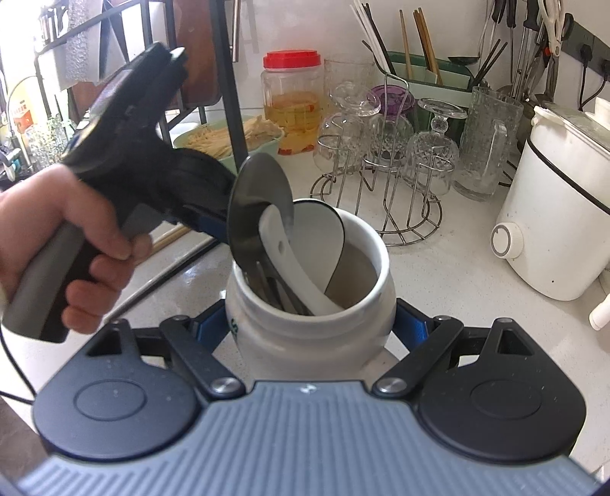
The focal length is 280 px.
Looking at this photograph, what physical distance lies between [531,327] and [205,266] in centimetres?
34.8

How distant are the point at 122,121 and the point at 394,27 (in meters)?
0.474

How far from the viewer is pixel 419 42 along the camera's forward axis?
38.1 cm

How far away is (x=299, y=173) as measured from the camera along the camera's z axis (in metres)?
0.410

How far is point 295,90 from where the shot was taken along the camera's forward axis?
0.405 m

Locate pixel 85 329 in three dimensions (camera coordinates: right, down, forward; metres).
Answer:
(-0.134, 0.056, 0.123)

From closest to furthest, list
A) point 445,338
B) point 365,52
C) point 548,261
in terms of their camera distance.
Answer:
point 445,338
point 548,261
point 365,52

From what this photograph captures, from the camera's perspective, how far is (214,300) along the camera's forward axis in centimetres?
24.9

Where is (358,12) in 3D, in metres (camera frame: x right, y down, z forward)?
(0.070, -0.313, 0.303)

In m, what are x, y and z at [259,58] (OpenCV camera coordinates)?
(-0.091, -0.328, 0.447)

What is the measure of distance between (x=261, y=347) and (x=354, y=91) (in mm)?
362

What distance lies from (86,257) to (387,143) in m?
0.334

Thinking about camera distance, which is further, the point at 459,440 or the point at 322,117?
the point at 322,117

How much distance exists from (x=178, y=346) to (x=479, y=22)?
0.607 metres

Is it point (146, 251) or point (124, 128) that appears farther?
point (146, 251)

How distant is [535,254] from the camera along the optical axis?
0.750 ft

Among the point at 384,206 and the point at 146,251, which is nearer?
the point at 146,251

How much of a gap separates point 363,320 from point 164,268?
9.81 inches

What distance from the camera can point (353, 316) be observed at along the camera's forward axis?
9.2 cm

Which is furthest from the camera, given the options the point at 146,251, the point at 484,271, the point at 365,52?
the point at 365,52

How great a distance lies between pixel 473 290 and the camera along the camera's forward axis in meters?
0.252

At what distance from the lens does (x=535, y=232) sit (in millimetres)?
224

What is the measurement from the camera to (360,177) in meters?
0.394
